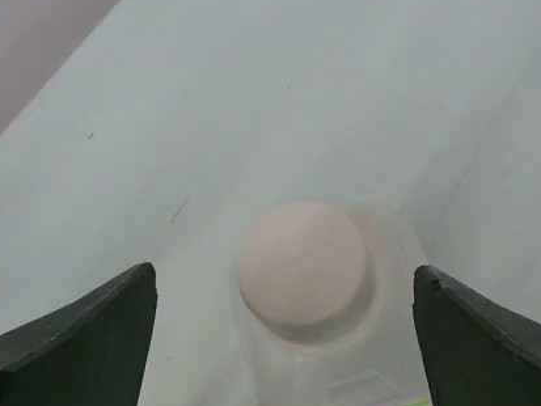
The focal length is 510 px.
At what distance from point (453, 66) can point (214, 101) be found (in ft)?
0.703

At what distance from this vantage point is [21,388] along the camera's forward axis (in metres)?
0.076

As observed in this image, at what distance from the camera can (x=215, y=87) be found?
0.490 m

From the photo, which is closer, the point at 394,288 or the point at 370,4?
the point at 394,288

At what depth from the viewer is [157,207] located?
1.479 ft

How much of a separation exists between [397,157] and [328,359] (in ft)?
0.865

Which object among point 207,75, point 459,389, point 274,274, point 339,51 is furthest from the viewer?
point 207,75

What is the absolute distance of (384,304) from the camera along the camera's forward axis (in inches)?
6.36

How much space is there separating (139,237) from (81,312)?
34.5cm

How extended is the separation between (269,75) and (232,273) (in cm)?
19.0

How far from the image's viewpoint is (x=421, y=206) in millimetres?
379

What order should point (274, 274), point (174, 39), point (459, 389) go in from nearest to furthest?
point (459, 389)
point (274, 274)
point (174, 39)

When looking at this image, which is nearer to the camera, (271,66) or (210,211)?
(210,211)

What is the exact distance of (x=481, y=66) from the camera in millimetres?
414

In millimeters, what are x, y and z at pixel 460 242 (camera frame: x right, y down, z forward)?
(135, 28, 359)

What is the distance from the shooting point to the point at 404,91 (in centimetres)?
42.6

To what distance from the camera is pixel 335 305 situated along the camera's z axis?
139mm

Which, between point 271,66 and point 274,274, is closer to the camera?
point 274,274

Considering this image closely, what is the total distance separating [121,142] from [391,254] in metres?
0.386

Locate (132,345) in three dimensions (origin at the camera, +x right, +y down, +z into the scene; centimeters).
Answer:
(-3.4, 3.5, 12.8)

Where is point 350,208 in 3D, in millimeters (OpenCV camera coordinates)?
(62, 5, 395)

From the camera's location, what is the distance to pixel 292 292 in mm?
143

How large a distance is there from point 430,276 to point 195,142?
362 millimetres
